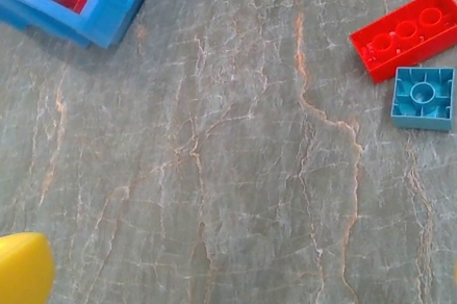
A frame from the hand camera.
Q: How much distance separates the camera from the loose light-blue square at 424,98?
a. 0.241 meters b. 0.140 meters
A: a
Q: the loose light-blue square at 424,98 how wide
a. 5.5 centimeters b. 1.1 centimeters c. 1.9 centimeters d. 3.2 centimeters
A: d
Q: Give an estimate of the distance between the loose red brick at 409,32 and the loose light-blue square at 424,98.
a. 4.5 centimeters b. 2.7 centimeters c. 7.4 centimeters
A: a
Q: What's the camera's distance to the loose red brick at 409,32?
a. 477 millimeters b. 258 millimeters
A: b
